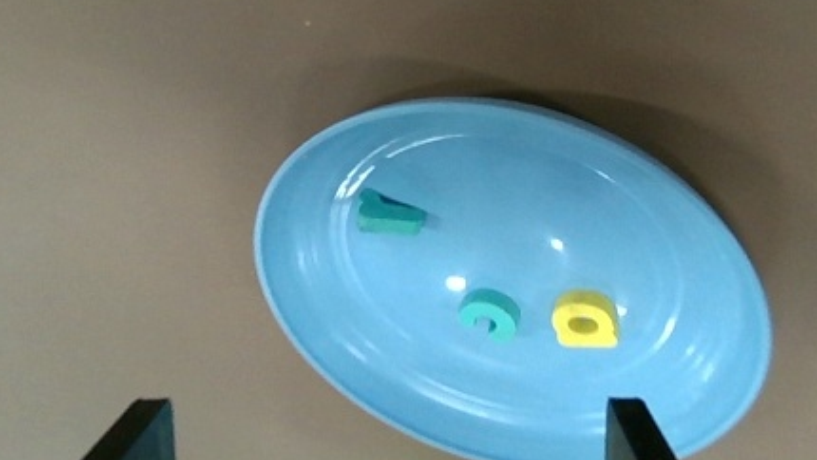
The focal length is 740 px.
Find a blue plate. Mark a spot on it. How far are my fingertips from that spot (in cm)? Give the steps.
Where the fingertips would meet: at (392, 414), depth: about 16.4 cm
Blue plate: at (688, 365), depth: about 28.4 cm
Forward = object depth - fingertip depth = 28.4 - 16.4 = 12.0 cm
Right of the fingertips: about 10.7 cm
Down from the fingertips: about 2.7 cm
Total distance = sqrt(forward^2 + right^2 + down^2) = sqrt(12.0^2 + 10.7^2 + 2.7^2) = 16.3 cm
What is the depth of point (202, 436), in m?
0.465
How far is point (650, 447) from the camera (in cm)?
12.7
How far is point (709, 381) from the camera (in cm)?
27.8
